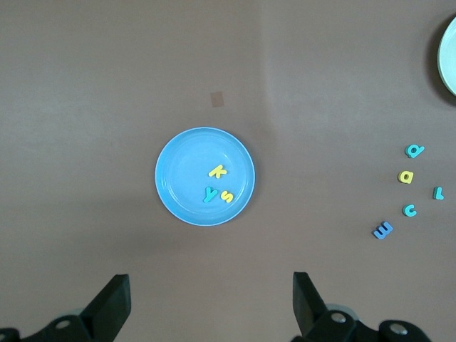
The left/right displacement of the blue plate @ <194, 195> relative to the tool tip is 65 millimetres left.
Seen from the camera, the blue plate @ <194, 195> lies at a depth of 570 millimetres.
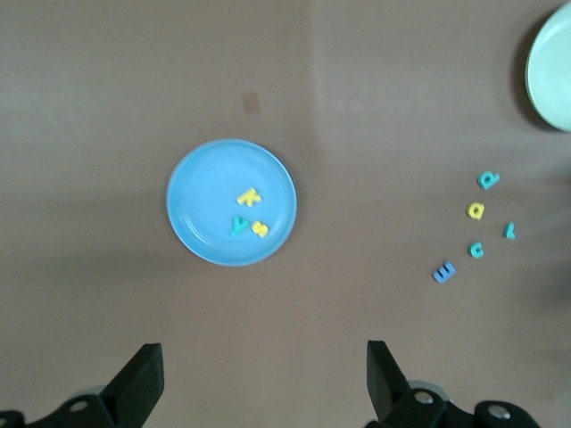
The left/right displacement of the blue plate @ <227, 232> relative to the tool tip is 90 millimetres left.
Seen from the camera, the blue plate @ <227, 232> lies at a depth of 562 millimetres.
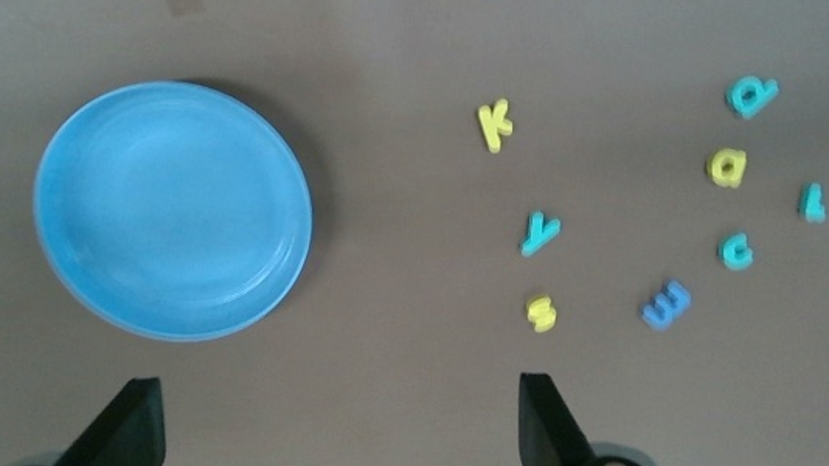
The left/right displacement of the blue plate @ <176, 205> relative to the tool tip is 144 millimetres left.
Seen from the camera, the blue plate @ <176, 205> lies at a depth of 450 millimetres.
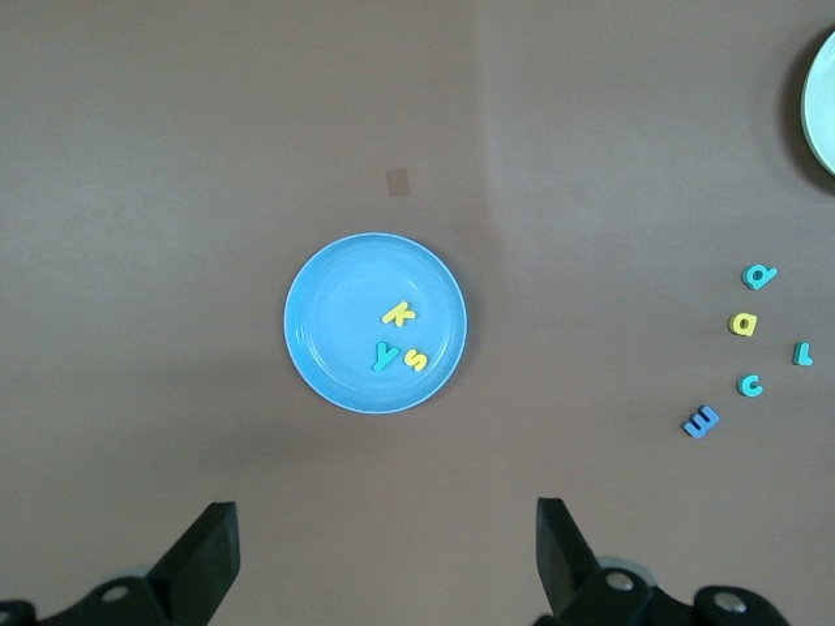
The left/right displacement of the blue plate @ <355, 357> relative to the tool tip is 65 millimetres left.
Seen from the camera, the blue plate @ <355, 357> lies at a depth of 570 millimetres.
